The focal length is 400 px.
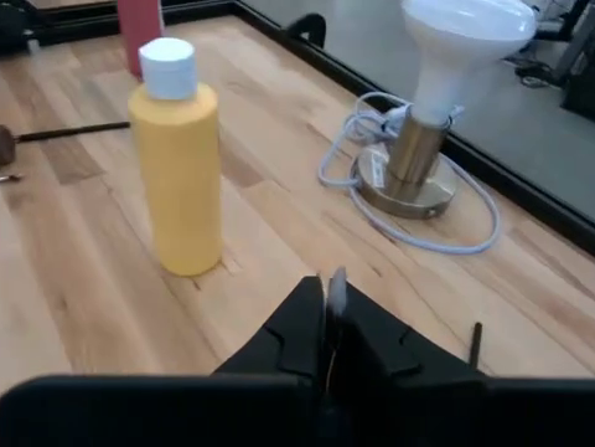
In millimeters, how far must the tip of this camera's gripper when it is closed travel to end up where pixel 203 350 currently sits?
183

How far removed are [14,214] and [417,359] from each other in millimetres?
364

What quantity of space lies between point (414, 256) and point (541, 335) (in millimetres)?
108

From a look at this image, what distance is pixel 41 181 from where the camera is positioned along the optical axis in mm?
354

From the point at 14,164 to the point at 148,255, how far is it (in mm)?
174

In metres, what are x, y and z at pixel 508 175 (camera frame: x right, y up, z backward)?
(0.214, 0.048, -0.413)

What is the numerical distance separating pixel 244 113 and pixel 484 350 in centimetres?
34.2

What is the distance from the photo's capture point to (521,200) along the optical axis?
0.405 m

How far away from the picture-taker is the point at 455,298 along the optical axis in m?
0.319

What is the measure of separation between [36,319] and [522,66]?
3.154m

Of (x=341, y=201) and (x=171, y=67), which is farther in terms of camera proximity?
(x=341, y=201)

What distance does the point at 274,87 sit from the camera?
517 millimetres

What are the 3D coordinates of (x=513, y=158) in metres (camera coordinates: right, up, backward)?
(1.040, 0.314, -1.965)

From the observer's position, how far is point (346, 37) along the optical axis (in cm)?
278.7

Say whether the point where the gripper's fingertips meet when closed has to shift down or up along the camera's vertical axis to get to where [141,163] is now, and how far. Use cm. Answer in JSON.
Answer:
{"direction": "up", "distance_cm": 5.4}

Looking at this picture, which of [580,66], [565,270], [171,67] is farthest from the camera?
[580,66]

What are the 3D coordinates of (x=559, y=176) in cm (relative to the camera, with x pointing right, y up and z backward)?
(121.7, 21.6, -189.8)

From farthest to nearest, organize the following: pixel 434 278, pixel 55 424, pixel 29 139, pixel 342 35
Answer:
pixel 342 35 → pixel 29 139 → pixel 434 278 → pixel 55 424

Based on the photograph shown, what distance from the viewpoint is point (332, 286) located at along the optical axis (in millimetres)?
101

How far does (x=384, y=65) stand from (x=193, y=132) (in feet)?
8.563

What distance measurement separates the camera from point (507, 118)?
2228 mm

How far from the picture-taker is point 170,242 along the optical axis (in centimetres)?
27.8

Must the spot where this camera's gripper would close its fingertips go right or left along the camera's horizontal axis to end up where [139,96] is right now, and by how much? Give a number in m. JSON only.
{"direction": "left", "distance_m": 0.092}

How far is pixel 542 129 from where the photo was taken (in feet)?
7.170

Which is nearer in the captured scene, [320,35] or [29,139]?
[29,139]

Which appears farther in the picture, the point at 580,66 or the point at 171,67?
the point at 580,66

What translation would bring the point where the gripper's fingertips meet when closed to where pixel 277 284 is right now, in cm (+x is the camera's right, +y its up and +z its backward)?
(-2.3, -2.8, -19.9)
